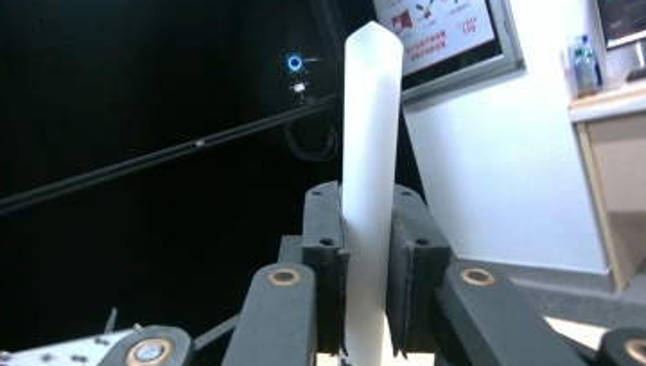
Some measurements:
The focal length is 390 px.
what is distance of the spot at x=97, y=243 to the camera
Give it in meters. 1.316 meters
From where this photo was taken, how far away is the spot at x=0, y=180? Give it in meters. 1.161 meters
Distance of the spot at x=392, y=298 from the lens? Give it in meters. 0.089 meters
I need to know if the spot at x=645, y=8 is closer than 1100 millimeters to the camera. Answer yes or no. no
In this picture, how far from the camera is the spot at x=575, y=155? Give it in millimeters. 1484 millimeters
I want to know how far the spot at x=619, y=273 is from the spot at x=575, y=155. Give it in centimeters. 47.7 centimeters
